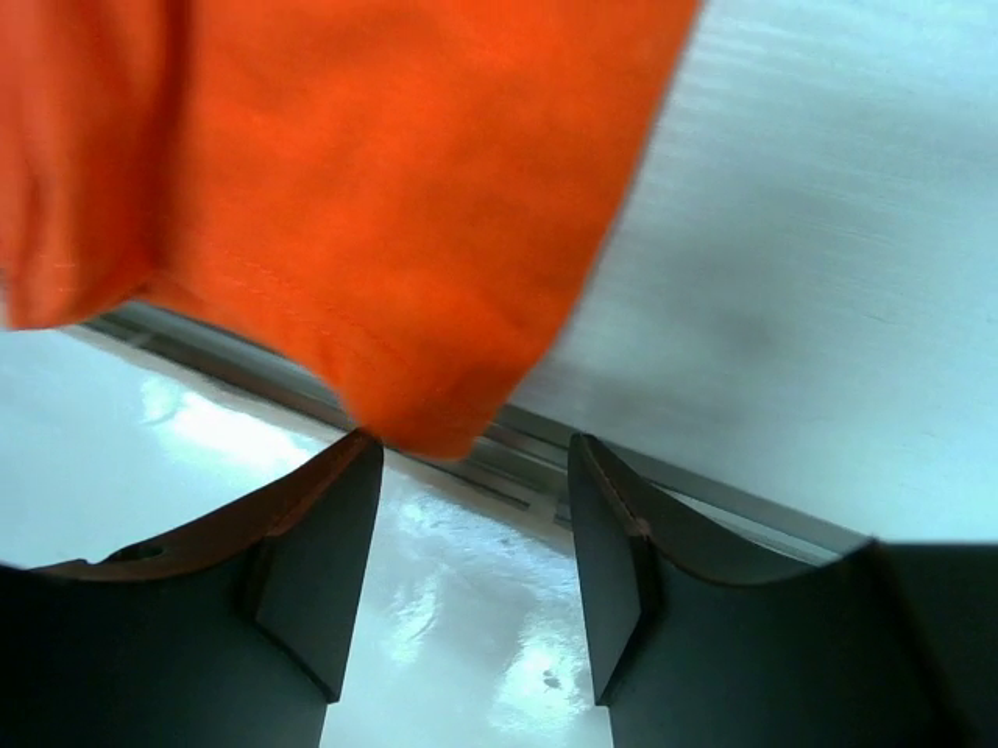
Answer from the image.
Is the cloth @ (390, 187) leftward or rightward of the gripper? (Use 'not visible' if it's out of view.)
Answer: left
